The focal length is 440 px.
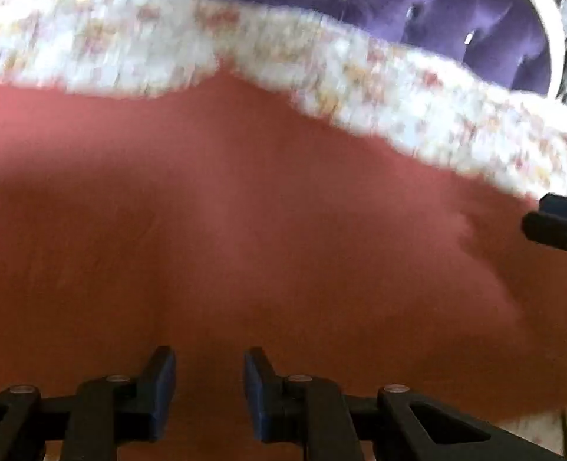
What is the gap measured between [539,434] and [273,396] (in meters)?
0.227

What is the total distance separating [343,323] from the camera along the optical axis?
22.4cm

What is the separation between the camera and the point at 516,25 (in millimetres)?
523

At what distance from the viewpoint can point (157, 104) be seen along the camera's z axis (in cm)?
28.7

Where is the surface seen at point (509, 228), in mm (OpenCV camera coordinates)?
(184, -4, 321)

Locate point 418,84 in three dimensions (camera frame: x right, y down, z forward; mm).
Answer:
(156, -164, 460)

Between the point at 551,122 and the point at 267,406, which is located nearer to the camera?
the point at 267,406

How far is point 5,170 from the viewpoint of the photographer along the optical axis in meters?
0.211

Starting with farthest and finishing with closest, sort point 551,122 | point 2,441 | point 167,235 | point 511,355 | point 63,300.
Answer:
point 551,122
point 511,355
point 167,235
point 63,300
point 2,441

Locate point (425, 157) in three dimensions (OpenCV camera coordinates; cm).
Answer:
(12.1, -6.1, 35.3)

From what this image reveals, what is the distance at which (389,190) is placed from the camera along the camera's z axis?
0.298 m

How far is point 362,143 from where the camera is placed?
1.074 feet

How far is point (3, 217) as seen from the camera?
0.634 feet

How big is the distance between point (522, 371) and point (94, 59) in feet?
1.269

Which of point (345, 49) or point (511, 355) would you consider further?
point (345, 49)

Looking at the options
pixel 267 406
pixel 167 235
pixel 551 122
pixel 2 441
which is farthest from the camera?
pixel 551 122

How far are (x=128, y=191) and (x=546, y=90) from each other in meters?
0.685

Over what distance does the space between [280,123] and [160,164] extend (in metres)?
0.100

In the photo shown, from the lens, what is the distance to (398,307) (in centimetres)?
24.0

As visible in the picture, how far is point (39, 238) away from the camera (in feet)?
0.637

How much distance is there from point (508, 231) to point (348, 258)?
0.159 m

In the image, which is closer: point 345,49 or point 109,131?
point 109,131

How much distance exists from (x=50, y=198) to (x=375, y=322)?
0.188 meters
